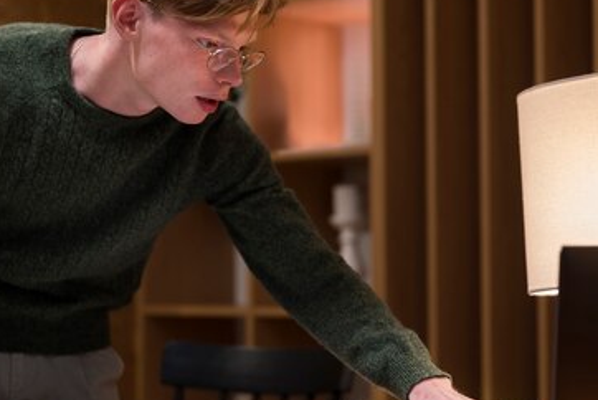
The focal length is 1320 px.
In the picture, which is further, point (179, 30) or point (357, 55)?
point (357, 55)

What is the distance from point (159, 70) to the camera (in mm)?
1780

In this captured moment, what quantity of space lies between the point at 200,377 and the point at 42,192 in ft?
3.01

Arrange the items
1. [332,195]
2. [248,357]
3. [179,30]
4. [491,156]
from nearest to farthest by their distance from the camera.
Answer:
[179,30] < [248,357] < [491,156] < [332,195]

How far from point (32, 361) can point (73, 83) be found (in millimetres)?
444

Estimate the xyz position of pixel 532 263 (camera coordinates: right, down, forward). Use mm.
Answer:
(312, 85, 1744)

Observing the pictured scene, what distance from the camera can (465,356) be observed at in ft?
10.9

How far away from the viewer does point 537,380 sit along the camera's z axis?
3258 millimetres

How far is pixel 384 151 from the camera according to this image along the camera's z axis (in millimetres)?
3317

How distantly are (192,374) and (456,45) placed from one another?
1.15 metres

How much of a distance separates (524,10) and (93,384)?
168 centimetres

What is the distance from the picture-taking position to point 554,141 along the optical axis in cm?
168

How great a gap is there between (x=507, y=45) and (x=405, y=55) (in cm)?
28

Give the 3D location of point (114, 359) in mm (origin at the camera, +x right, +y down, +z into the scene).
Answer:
(-302, 262, 2177)

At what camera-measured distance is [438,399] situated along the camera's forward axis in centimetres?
164

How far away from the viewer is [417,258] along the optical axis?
341 cm

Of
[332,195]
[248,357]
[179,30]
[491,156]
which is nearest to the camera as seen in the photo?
[179,30]

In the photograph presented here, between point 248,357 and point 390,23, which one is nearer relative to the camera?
point 248,357

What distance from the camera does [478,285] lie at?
11.1 ft

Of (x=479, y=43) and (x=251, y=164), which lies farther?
(x=479, y=43)

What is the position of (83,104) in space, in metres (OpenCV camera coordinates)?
(-0.31, -0.13, 1.89)

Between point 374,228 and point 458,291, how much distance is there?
0.87ft

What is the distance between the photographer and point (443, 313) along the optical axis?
3.25m
